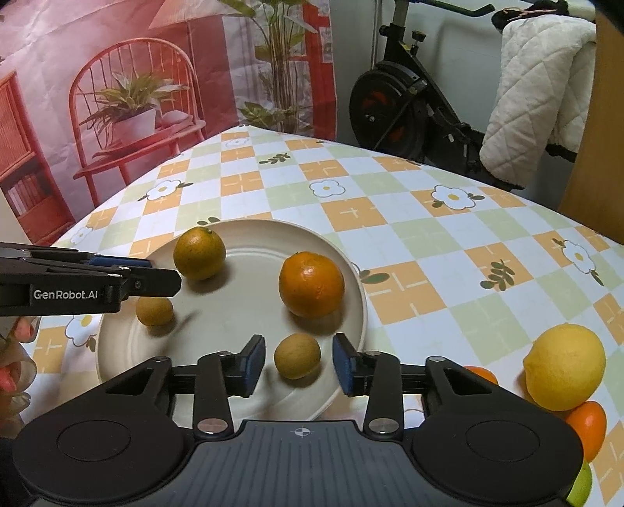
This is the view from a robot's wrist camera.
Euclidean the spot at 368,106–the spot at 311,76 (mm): 379
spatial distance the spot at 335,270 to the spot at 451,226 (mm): 168
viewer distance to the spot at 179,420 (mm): 142
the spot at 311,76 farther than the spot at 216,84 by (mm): 113
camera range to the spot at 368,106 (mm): 1130
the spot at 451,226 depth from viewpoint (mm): 272
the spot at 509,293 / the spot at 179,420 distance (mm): 268
